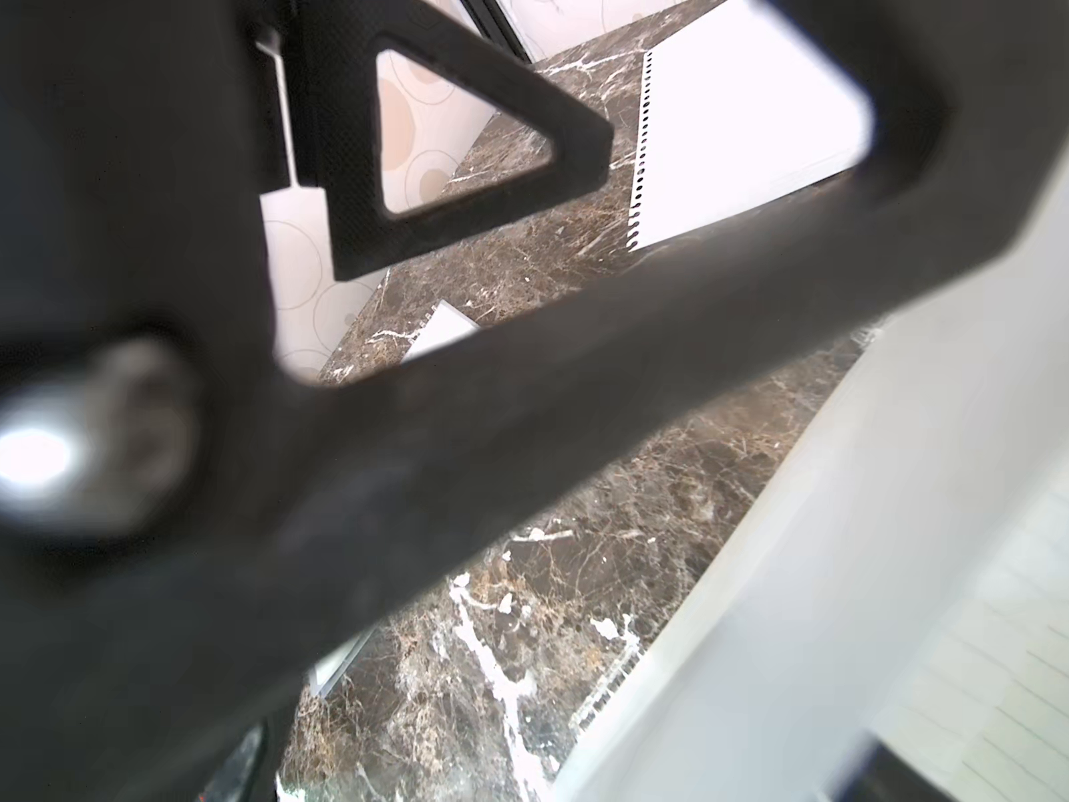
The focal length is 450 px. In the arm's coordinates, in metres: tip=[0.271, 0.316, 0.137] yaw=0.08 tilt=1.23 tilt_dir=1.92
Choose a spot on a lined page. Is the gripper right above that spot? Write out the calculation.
Lined page: at (1016, 624)
Where the gripper would land: (705, 713)
Error right in the picture ≈ 0.098 m
Error up in the picture ≈ 0.016 m
Picture right, in the arm's axes = (cos(yaw), sin(yaw)) = (cos(0.08), sin(0.08)) = (0.997, 0.080)
Picture up, in the arm's axes = (-sin(yaw), cos(yaw)) = (-0.080, 0.997)
Move = error right * picture right + error up * picture up = 0.098 * (0.997, 0.080) + 0.016 * (-0.080, 0.997) = (0.096, 0.024) m
Target = tip + move = (0.271, 0.316) + (0.096, 0.024) = (0.367, 0.340) m
Distance to move = sqrt(0.096^2 + 0.024^2) = 0.099 m
Lined up (within 0.02 m)? 0.099 >= 0.02, so no
